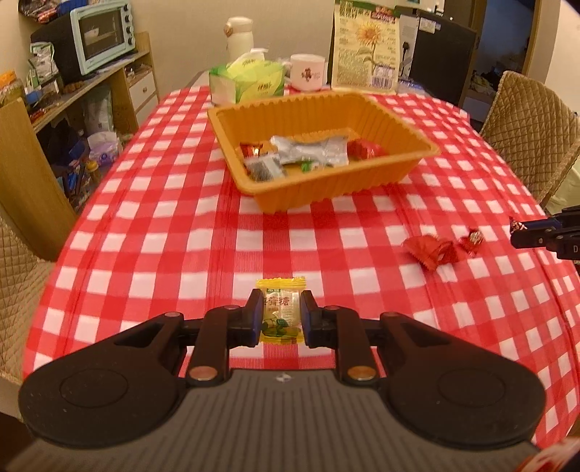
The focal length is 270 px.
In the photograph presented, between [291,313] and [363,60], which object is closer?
[291,313]

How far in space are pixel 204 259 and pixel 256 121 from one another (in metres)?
0.244

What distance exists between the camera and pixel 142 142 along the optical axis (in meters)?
0.437

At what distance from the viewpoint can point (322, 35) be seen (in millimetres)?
1060

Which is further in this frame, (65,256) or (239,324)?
(65,256)

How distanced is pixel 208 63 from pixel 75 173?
85.7 centimetres

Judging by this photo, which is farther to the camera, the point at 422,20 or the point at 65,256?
the point at 422,20

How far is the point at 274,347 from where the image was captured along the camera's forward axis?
0.693 feet

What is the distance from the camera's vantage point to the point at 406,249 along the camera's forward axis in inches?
11.07

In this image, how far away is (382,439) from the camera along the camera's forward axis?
38mm

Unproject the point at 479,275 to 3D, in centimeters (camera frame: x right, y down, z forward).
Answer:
(23.6, 5.4, 25.6)

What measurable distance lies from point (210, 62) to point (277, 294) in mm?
1393

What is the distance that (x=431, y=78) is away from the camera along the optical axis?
899 millimetres

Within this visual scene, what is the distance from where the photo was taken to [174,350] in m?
0.080

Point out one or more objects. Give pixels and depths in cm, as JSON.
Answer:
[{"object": "toaster oven", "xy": [103, 31], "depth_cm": 73.9}, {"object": "yellow wrapped candy", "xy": [281, 286], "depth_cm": 14.8}, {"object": "green tissue pack", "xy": [246, 82], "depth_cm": 46.8}, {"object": "orange ribbed tray", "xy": [326, 189], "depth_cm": 31.0}, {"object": "red checked tablecloth", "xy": [163, 225], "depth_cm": 29.9}, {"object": "bright red wrapped candy", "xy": [433, 250], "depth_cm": 24.8}]

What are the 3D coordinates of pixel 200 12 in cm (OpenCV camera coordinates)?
(-39.6, -104.3, 94.5)

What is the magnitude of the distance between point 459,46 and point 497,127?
1.289 feet

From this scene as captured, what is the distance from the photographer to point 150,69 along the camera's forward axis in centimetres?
110.2
